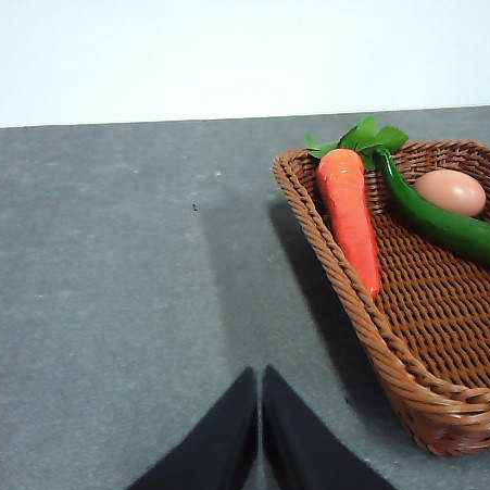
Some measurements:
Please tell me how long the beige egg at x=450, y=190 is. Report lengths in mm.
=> approximately 57 millimetres
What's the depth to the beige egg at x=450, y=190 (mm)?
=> approximately 406 millimetres
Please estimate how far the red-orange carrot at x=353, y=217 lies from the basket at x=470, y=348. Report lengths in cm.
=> approximately 11.8 centimetres
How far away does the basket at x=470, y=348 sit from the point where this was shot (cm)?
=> approximately 29.6 centimetres
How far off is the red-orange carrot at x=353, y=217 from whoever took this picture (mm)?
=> approximately 355 millimetres
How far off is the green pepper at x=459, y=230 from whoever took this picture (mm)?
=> approximately 368 millimetres
